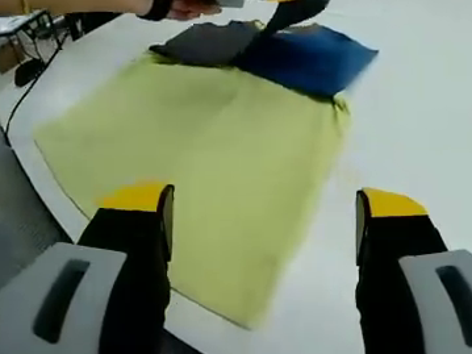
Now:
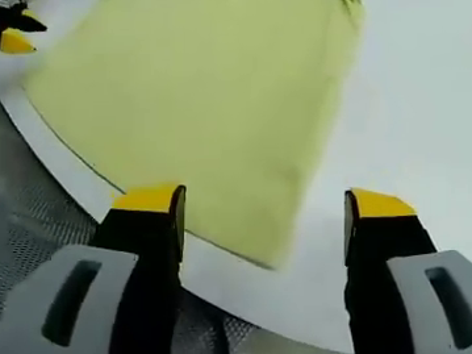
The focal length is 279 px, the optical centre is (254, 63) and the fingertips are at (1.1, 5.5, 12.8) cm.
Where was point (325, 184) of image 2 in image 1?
[300, 269]
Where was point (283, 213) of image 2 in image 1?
[262, 288]
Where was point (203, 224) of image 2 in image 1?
[189, 285]
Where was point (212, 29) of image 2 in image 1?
[215, 128]
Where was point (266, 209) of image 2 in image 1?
[247, 283]
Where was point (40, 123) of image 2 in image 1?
[49, 175]
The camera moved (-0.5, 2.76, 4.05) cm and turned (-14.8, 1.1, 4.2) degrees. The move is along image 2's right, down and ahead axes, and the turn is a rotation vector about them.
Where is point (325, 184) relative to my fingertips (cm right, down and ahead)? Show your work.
In image 1: (300, 269)
Lens distortion: too large to triangulate
Estimated depth ≈ 14.3 cm
Right of the camera ≈ 4.0 cm
Down from the camera ≈ 6.8 cm
From the fingertips = (right, down, depth) − fingertips = (4.0, 6.8, 14.3) − (1.1, 5.5, 12.8) = (2.9, 1.3, 1.5) cm
Between the fingers? no
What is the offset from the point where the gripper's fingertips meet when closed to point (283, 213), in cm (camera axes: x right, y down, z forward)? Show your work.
In image 1: (262, 288)
Lens distortion: too large to triangulate
Estimated depth ≈ 13.5 cm
Right of the camera ≈ 1.5 cm
Down from the camera ≈ 8.1 cm
From the fingertips = (right, down, depth) − fingertips = (1.5, 8.1, 13.5) − (1.1, 5.5, 12.8) = (0.4, 2.6, 0.7) cm
Between the fingers? no
